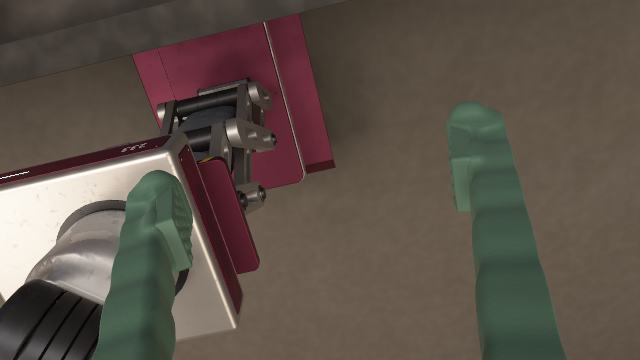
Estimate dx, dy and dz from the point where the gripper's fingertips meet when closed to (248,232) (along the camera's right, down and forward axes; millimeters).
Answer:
(-104, 83, 520)

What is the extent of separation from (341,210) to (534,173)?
0.766 meters

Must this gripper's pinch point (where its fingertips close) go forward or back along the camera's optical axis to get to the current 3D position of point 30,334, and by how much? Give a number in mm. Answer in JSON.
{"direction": "forward", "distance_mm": 224}

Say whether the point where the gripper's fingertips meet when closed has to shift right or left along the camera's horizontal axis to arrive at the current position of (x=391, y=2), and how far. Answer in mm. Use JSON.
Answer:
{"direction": "right", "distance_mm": 239}

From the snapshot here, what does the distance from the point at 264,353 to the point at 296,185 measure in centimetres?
87.7

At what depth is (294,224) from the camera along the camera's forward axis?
1.887m

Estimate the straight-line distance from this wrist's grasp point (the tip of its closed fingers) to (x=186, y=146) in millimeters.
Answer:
462

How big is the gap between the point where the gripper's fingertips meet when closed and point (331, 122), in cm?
155.4

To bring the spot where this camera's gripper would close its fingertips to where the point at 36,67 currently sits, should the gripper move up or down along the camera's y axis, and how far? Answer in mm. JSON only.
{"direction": "up", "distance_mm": 170}

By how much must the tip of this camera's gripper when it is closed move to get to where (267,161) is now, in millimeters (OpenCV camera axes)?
(-164, -53, 1303)

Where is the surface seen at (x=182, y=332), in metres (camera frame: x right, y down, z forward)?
(-0.193, 0.214, 0.654)

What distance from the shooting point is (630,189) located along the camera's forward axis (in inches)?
73.13

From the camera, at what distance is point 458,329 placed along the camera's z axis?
7.007 feet

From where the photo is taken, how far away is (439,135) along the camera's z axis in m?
1.744

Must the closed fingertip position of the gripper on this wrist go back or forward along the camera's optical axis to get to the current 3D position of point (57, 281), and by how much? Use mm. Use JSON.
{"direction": "forward", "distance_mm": 299}

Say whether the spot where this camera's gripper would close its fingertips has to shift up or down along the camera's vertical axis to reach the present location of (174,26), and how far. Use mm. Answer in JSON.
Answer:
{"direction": "up", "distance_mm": 227}

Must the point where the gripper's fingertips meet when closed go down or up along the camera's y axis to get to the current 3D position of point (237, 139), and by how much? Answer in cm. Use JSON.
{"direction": "up", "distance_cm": 6.8}

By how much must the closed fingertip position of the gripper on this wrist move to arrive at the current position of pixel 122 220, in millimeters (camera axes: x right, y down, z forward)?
(-231, 53, 376)

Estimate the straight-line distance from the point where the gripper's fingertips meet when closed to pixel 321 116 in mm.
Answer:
1333

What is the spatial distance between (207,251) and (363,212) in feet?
4.289
